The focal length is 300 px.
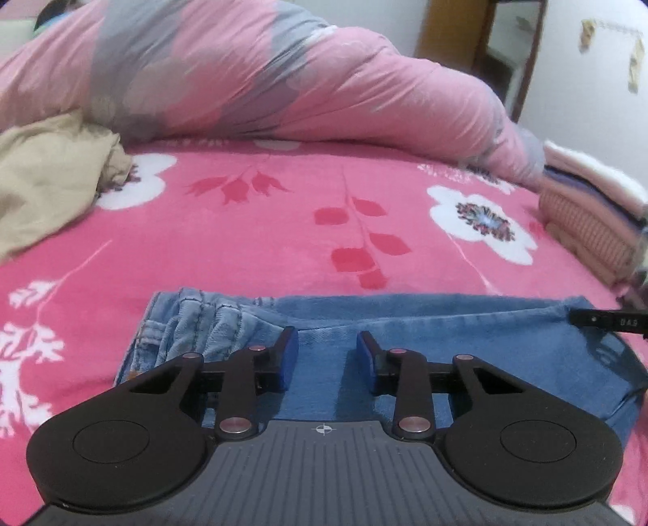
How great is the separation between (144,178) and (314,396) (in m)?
0.37

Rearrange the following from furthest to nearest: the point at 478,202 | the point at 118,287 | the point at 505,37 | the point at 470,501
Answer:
the point at 505,37 > the point at 478,202 > the point at 118,287 > the point at 470,501

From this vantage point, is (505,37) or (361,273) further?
(505,37)

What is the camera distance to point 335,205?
1.256 ft

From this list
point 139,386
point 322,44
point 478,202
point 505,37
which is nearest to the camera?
point 139,386

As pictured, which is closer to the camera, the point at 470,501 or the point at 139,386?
the point at 470,501

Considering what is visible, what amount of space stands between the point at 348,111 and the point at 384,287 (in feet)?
1.26

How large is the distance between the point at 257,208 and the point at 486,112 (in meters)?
0.67

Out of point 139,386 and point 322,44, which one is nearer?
point 139,386

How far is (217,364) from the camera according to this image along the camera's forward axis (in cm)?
9.0

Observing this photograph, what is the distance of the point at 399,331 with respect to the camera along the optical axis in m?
0.17

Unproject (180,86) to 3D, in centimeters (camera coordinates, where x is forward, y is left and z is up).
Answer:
(36.1, 22.0, 27.2)

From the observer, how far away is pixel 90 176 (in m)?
0.25

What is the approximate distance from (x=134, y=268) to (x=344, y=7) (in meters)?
2.46

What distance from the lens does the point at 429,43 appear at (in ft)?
5.66

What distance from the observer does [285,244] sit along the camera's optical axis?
0.938ft

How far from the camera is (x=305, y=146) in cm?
55.7

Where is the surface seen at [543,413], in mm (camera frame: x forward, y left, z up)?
(54, -54, -36)

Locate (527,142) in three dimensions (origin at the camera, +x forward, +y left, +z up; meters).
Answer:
(0.831, -0.709, 0.439)

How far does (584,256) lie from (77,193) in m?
0.86

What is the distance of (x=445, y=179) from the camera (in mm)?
602

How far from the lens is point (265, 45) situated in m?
0.38

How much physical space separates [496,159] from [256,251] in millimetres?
838
